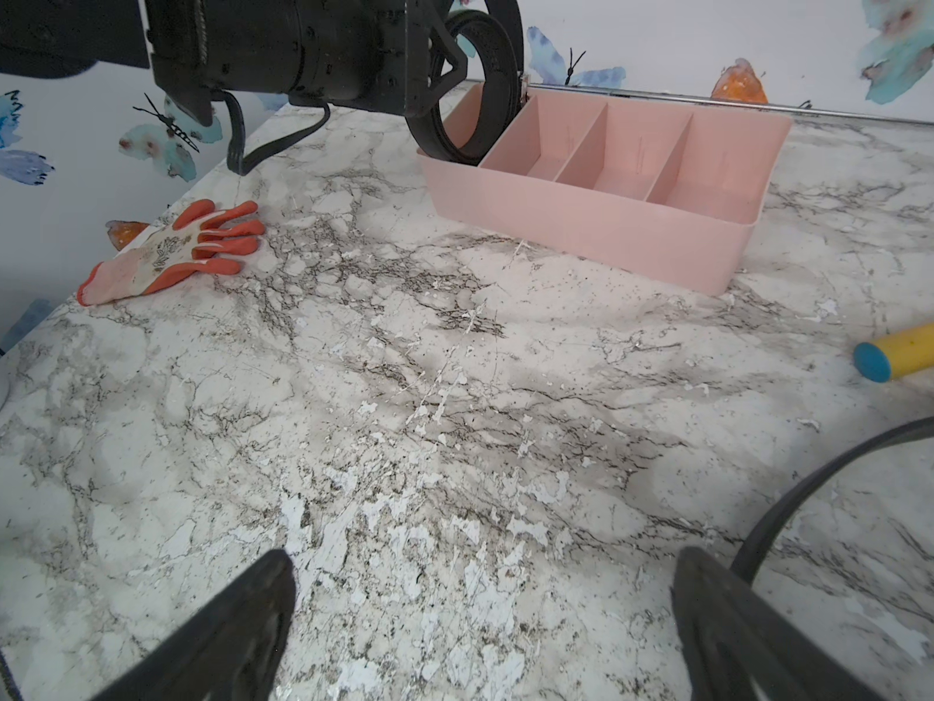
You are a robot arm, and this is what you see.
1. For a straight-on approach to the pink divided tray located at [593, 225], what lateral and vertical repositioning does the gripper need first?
Right: 9.5 centimetres; up: 2.9 centimetres
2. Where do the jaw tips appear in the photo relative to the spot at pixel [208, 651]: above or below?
Above
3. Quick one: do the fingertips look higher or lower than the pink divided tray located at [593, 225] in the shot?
Lower
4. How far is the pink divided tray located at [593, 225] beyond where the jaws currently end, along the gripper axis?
26.4 centimetres
